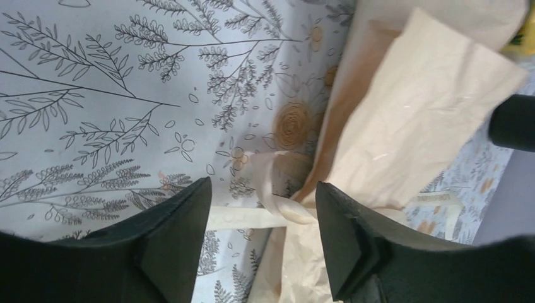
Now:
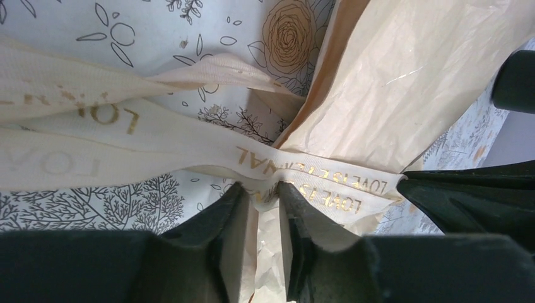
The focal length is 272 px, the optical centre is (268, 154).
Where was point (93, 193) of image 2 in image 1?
hidden
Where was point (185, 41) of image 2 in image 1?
[223, 142]
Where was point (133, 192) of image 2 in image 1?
hidden
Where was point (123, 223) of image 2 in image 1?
hidden
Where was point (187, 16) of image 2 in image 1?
[224, 128]
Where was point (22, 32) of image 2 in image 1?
[140, 154]
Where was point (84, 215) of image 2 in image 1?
hidden
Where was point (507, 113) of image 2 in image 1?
[513, 146]
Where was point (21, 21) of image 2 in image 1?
[140, 149]
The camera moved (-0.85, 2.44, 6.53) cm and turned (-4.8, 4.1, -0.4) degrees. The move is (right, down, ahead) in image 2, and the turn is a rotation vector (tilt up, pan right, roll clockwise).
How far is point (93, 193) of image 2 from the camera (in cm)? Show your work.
Match in image 1: hidden, so can't triangulate
Depth by eye ≈ 11.3 cm
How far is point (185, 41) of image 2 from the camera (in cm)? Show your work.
Match in image 1: (223, 142)
Lens distortion: small
Corrected for the turn = (223, 142) rotated by (4.8, -4.1, 0.4) degrees = (202, 118)
Shift in y = 118 - 41 = 77 px
Pixels from centre = 118 - 154 = -36 px
Depth = (focal length × move down - pixels from centre × move ahead) / shift = (272 × 2.44 - (-36) × 6.53) / 77 = (663.68 - (-235.08)) / 77 = 898.76 / 77 = 11.7 cm
